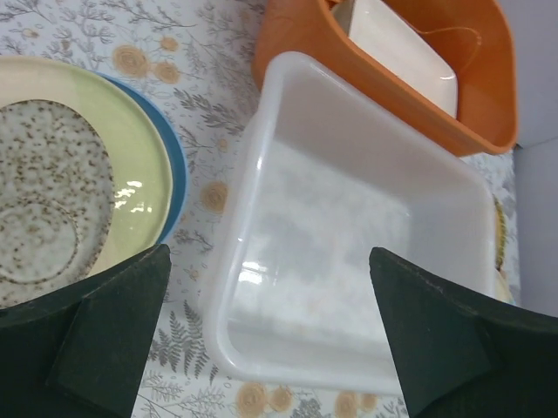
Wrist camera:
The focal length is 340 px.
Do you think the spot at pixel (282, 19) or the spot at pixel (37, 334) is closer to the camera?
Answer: spot at pixel (37, 334)
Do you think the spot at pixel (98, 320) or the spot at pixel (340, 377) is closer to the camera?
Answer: spot at pixel (98, 320)
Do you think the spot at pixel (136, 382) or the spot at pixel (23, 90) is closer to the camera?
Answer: spot at pixel (136, 382)
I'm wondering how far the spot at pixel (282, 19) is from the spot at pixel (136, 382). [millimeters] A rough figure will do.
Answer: 396
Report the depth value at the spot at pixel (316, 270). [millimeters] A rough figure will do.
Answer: 463
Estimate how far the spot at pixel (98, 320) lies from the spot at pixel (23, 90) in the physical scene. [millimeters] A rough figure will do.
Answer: 283
